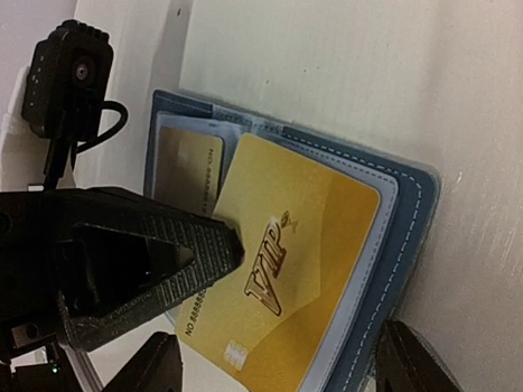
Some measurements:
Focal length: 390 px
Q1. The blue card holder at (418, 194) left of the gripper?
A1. no

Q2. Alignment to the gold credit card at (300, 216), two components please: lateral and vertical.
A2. right by 0.9 centimetres, then up by 2.2 centimetres

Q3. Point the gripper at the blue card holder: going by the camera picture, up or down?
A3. up

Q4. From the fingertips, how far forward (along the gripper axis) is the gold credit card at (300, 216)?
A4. ~3.2 centimetres

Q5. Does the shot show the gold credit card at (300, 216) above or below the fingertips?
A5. above

